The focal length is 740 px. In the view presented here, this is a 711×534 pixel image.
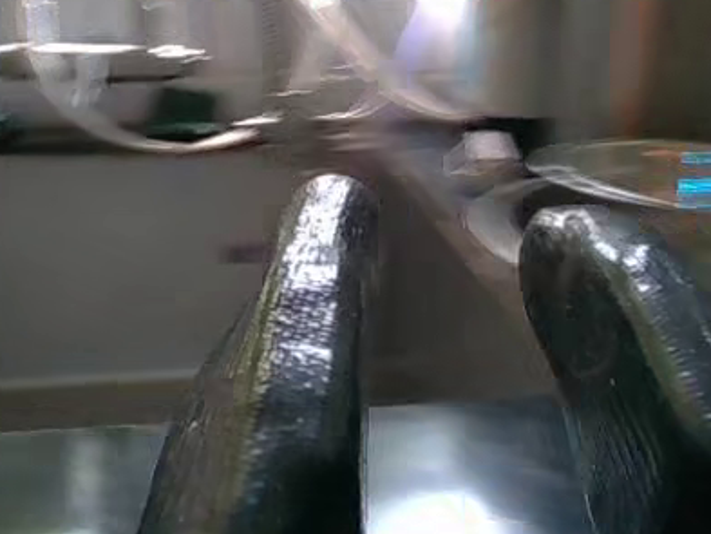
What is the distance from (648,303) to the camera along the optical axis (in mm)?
70

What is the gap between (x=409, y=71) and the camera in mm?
647

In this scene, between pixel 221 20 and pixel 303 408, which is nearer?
pixel 303 408

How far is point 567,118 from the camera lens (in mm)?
487

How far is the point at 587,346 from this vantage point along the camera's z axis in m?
0.080

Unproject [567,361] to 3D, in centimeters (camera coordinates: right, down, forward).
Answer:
(2.4, 1.1, 8.6)

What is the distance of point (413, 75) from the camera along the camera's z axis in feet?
2.138

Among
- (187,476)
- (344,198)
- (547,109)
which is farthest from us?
(547,109)

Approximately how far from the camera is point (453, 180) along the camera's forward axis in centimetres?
50.0

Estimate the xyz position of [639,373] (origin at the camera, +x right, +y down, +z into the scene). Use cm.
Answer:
(2.6, 1.0, 6.8)

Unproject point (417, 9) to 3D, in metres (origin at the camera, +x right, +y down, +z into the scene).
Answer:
(0.056, -0.232, 0.639)

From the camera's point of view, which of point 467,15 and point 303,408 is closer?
point 303,408

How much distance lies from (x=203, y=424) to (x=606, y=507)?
41mm

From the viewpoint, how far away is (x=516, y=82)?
1.826 ft

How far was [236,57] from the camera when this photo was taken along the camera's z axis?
25.16 inches

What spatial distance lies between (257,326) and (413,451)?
5.76 inches

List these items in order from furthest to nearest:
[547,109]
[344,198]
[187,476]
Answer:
[547,109]
[344,198]
[187,476]

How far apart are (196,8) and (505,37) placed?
0.265m

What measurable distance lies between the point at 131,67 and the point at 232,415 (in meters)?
0.590

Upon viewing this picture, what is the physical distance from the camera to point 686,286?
71 mm

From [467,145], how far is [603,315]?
1.504 ft

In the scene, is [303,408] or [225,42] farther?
[225,42]
